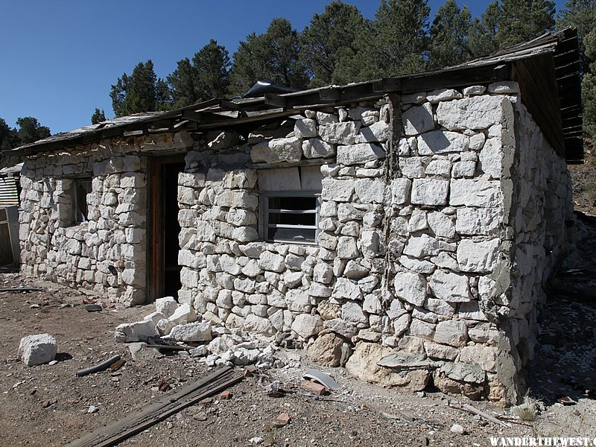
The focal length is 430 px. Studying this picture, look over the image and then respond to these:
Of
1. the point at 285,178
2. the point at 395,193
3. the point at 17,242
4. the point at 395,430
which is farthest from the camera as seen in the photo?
the point at 17,242

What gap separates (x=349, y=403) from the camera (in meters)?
3.89

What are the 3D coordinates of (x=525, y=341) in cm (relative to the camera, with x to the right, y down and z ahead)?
(235, 122, 449)

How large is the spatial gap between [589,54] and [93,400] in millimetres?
18548

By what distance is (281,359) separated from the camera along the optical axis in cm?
479

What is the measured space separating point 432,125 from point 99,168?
19.1ft

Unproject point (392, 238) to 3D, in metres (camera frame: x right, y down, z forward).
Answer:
(0.96, 0.15, 4.40)

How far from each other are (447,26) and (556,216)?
14700mm

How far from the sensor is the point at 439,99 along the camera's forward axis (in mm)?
4133

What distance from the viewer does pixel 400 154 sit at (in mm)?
4370

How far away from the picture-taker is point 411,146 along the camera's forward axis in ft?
14.1

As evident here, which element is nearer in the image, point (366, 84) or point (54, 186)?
point (366, 84)

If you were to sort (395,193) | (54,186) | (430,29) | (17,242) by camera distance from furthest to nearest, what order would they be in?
(430,29) → (17,242) → (54,186) → (395,193)

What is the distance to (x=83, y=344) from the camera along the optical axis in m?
5.19

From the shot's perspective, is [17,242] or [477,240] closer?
[477,240]

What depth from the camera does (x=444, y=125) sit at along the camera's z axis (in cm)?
410

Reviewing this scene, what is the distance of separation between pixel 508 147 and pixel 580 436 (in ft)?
7.85

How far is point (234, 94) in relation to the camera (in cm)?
1931

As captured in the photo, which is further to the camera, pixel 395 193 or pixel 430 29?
pixel 430 29

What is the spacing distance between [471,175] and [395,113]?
3.20ft

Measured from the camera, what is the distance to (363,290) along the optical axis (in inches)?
179

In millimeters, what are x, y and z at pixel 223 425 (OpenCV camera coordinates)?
(-601, 1634, 3488)

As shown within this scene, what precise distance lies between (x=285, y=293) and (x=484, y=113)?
2.87 m
